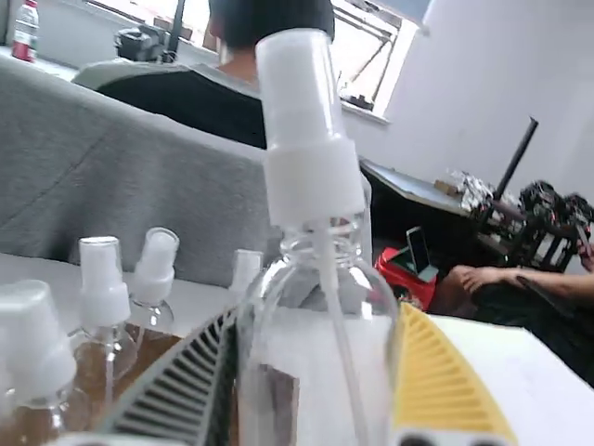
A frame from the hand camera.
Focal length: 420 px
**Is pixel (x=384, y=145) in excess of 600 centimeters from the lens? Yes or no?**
no

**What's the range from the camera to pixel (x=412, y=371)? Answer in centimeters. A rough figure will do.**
Pixel (x=412, y=371) sits about 9 centimeters away.

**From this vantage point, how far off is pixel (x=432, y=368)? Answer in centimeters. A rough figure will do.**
9 centimeters or so.

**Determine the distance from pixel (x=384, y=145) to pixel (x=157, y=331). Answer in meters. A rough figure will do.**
Just about 2.41 meters.

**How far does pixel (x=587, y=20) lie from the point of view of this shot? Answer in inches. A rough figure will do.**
96 inches or so.

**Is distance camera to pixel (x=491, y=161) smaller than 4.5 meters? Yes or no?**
yes

